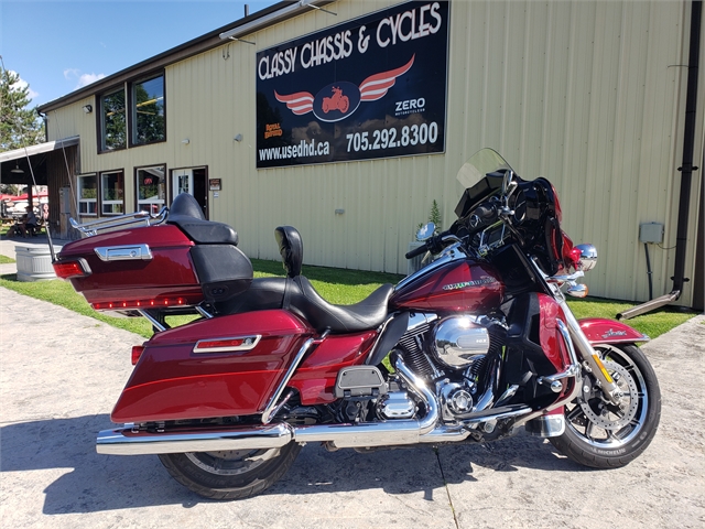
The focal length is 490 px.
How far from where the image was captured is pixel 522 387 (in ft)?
8.34

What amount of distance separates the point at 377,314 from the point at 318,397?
489mm

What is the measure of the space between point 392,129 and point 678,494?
7.80m

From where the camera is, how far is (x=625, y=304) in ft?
22.4

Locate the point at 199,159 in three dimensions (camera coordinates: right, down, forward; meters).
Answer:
(-4.33, -2.99, 13.94)

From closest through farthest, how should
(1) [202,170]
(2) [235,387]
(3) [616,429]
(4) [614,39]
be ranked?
(2) [235,387], (3) [616,429], (4) [614,39], (1) [202,170]

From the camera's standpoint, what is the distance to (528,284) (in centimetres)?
261

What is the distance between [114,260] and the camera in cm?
222

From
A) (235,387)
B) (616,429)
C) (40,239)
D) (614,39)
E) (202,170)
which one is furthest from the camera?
(40,239)

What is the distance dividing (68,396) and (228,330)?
2.34 meters

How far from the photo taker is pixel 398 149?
9.23 metres

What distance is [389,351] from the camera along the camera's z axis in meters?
2.42

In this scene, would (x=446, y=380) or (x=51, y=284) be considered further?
(x=51, y=284)

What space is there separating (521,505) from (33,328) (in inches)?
223

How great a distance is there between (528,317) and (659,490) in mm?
1110

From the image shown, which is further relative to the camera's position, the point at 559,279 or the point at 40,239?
the point at 40,239

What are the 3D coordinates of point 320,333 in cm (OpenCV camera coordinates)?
(-16, 33, 238)

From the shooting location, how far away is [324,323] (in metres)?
2.36

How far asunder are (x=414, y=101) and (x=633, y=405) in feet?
23.8

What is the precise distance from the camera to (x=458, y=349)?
2383mm

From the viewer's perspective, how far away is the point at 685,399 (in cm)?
369

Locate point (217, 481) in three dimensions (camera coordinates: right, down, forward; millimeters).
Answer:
(-655, 1050, 2383)
